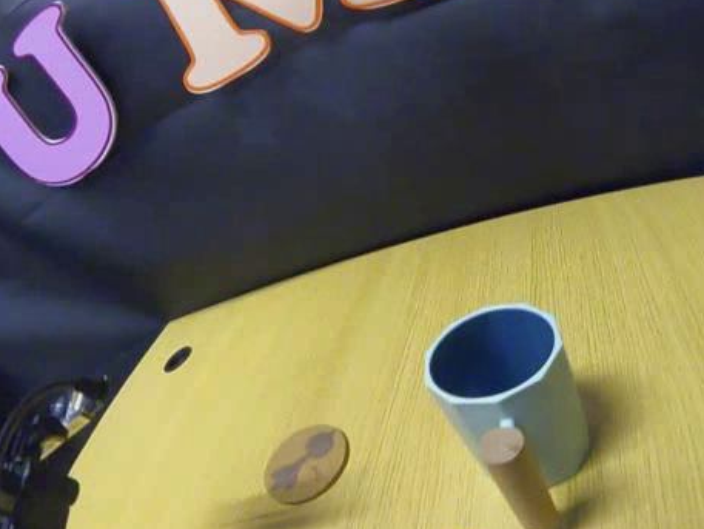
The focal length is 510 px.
farther from camera: the coaster near (x=305, y=466) or the wooden handle near (x=519, y=478)? coaster
farther from camera: point (x=282, y=375) or point (x=404, y=154)? point (x=404, y=154)
farther from camera: point (x=370, y=54) or point (x=179, y=333)? point (x=179, y=333)
farther from camera: point (x=142, y=333) or point (x=315, y=207)? point (x=142, y=333)
Work out how far the wooden handle near (x=519, y=478) is from the coaster near (x=305, y=466). Answer in inches. No need to be exact. 9
